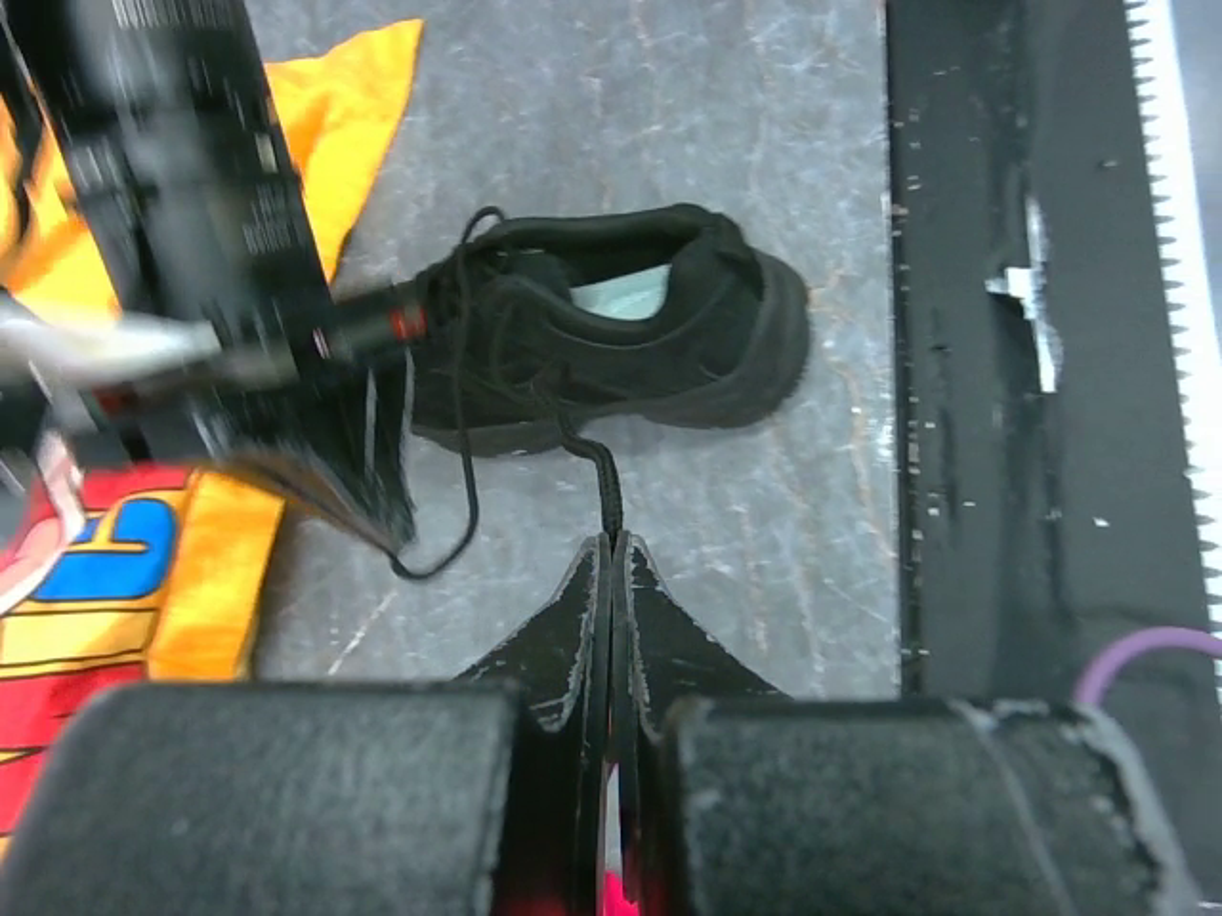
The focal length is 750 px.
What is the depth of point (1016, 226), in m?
0.37
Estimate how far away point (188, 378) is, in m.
0.18
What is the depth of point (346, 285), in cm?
53.4
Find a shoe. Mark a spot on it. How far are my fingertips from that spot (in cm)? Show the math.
Where the fingertips would meet: pixel (613, 554), depth ≈ 14.9 cm
Shoe: pixel (613, 333), depth ≈ 33.7 cm
Forward = object depth − fingertip depth = 33.7 − 14.9 = 18.8 cm
Right of the fingertips ≈ -0.2 cm
Down from the fingertips ≈ -7.6 cm
Straight-line distance = √(forward² + right² + down²) = √(18.8² + (-0.2)² + (-7.6)²) = 20.3 cm
